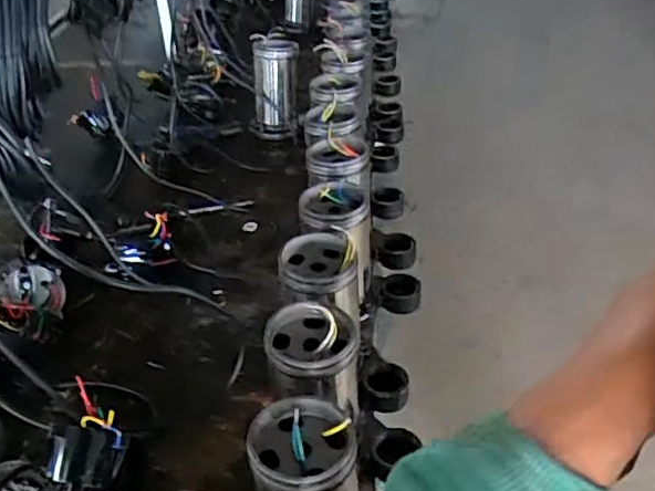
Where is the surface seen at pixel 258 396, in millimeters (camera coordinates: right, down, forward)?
(-87, 189, 814)

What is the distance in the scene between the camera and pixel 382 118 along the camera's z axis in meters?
1.33

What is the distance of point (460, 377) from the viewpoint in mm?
2183

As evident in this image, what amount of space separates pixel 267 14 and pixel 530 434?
70.93 inches

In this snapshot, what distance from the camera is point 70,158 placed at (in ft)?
4.57

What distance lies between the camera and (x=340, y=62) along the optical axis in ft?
3.87

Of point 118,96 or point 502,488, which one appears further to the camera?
point 118,96

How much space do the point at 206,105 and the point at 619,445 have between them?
3.876ft

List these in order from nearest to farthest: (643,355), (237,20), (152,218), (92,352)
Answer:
(643,355) → (92,352) → (152,218) → (237,20)

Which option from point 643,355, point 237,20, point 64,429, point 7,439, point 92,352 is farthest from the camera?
point 237,20

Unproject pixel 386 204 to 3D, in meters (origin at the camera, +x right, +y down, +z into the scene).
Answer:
(0.096, -0.069, 1.101)

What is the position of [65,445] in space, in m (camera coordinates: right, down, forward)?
(-0.267, 0.204, 0.643)

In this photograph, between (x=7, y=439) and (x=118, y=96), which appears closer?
(x=7, y=439)

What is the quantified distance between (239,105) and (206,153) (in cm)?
15.5

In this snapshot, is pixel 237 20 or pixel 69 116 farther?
pixel 237 20

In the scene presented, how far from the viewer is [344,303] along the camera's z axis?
0.74 metres

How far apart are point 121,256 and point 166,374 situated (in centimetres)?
19.8

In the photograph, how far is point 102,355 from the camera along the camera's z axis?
0.87 meters

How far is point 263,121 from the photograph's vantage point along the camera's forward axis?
1.30m

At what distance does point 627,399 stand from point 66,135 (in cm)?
125.9

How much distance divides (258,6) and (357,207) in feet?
4.09

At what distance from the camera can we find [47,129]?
1.35 metres

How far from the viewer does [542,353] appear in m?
2.22
